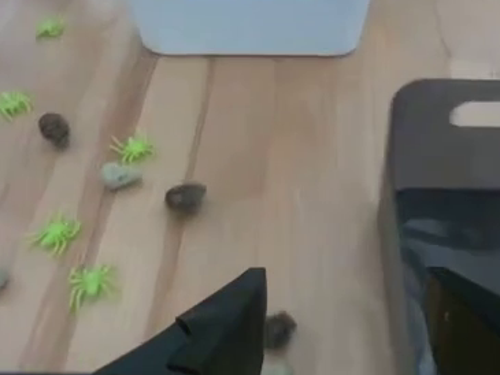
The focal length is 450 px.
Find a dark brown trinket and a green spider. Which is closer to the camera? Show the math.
Dark brown trinket: at (54, 125), depth ~ 29.7 cm
Green spider: at (91, 279), depth ~ 24.9 cm
Compare the depths: 24.9 < 29.7
Closer: green spider
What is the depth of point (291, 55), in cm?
36.3
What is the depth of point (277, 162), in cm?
30.2
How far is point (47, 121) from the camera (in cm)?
29.7
